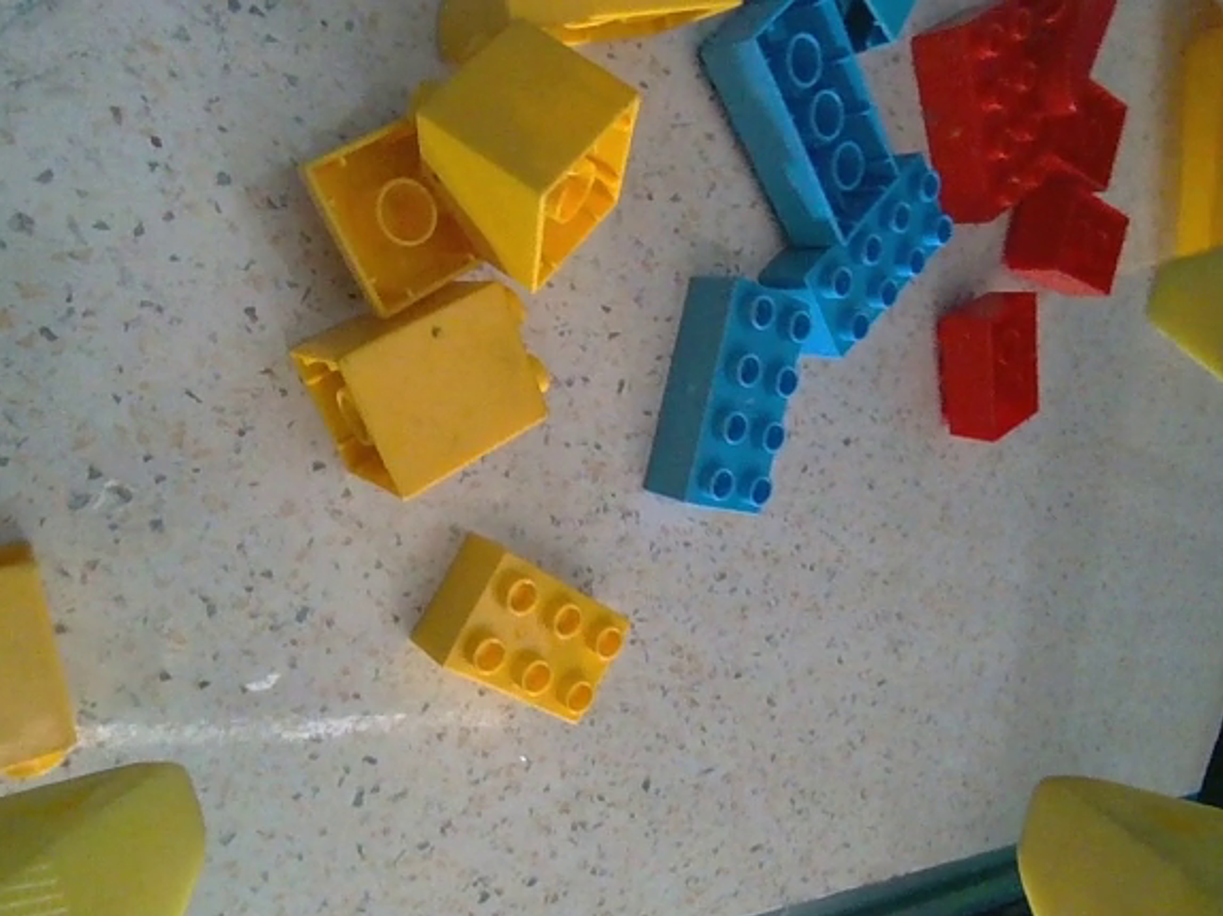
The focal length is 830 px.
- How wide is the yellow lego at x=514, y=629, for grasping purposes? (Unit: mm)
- 30 millimeters
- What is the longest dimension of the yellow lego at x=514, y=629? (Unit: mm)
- 51 millimeters
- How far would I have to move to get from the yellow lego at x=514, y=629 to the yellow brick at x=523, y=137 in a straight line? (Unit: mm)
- 112 millimeters
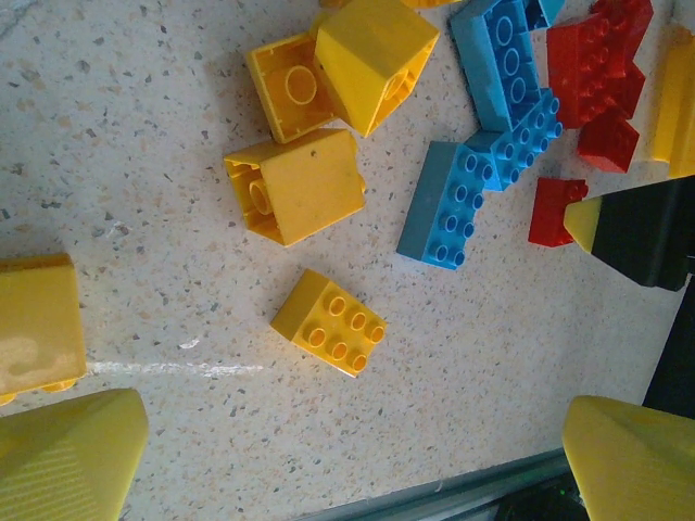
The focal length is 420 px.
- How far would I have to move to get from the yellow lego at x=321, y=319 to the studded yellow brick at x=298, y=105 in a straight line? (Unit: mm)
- 89 millimeters
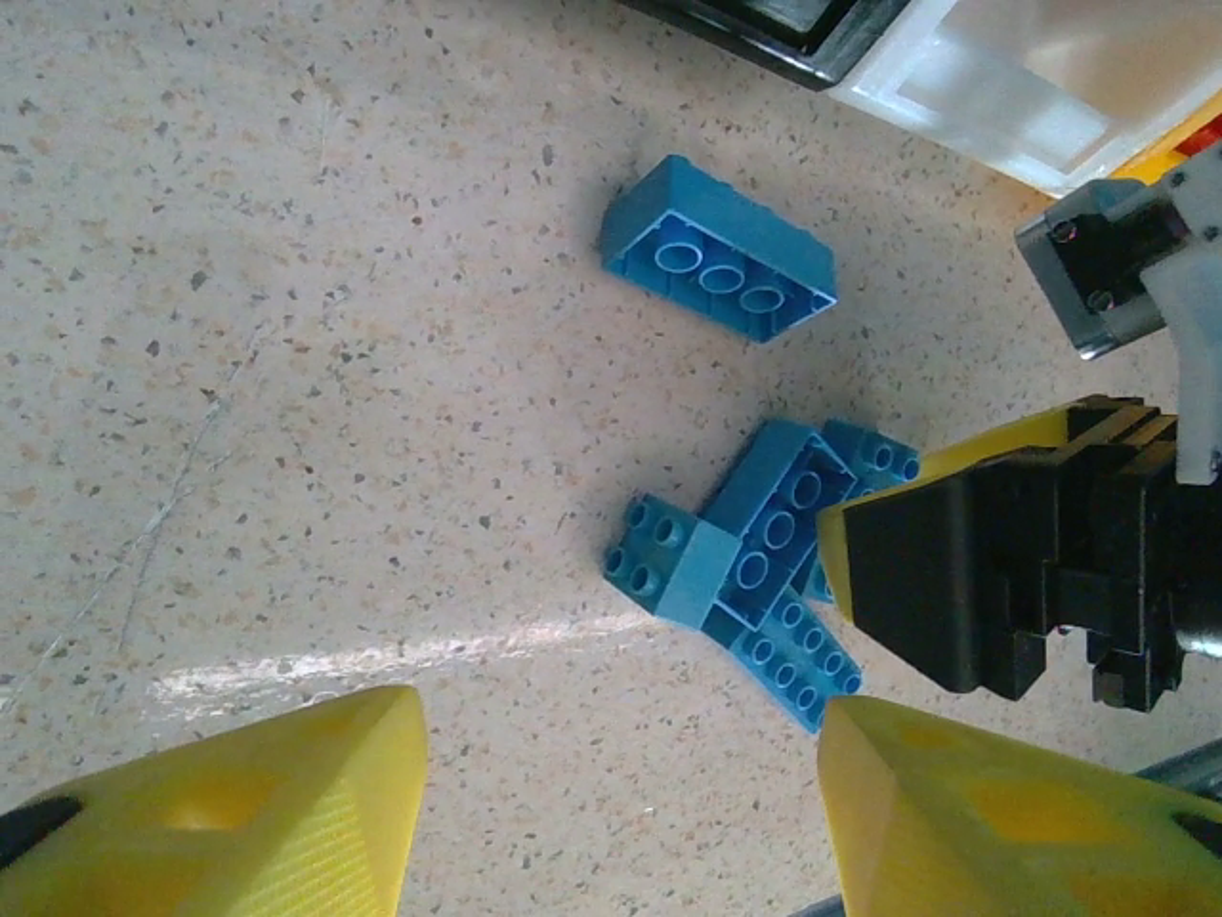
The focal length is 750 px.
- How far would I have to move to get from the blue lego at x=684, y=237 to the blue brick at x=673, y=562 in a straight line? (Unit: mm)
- 93 millimeters
